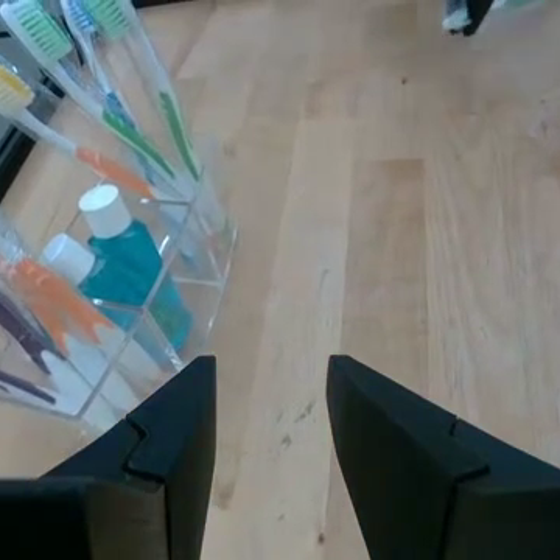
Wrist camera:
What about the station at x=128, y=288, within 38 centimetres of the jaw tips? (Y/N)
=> Y
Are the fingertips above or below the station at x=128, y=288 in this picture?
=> below
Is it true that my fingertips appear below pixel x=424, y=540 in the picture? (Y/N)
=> N
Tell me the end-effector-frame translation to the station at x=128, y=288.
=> 5.9 centimetres left, then 3.6 centimetres down, then 15.0 centimetres forward
